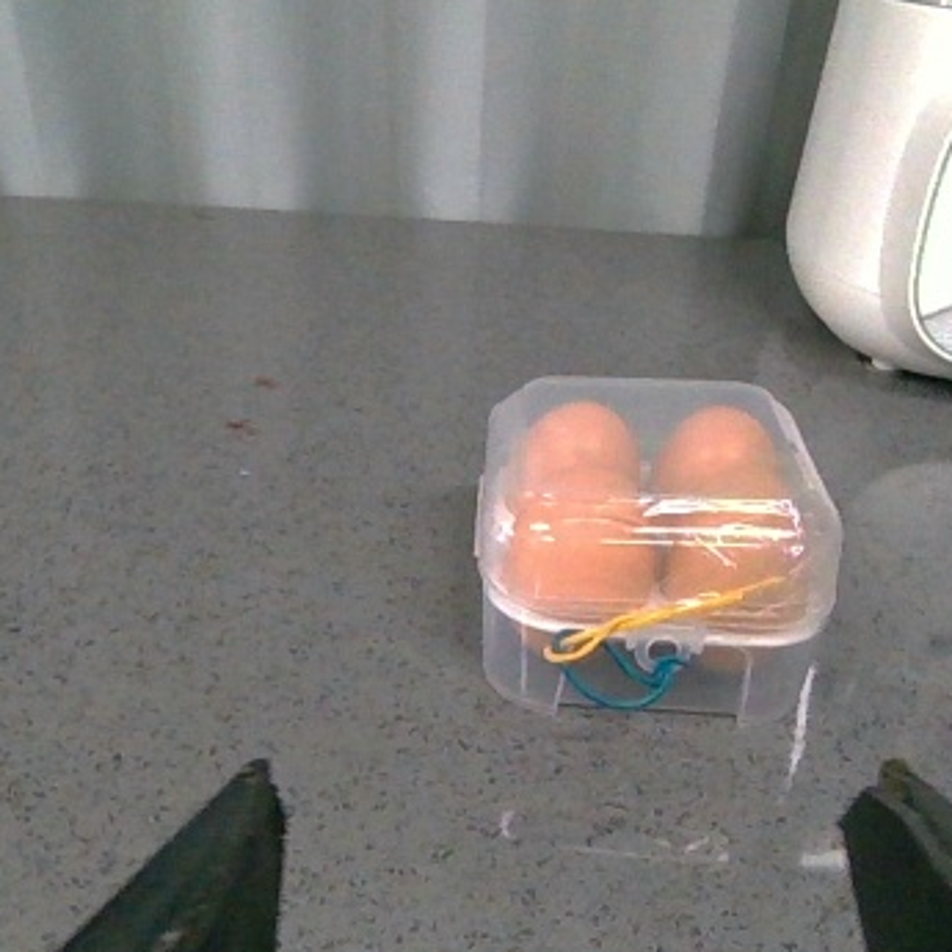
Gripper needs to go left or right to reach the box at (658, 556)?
Right
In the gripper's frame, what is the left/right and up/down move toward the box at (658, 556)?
Right 1.7 inches, down 3.0 inches
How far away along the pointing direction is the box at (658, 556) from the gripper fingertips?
7.1 inches
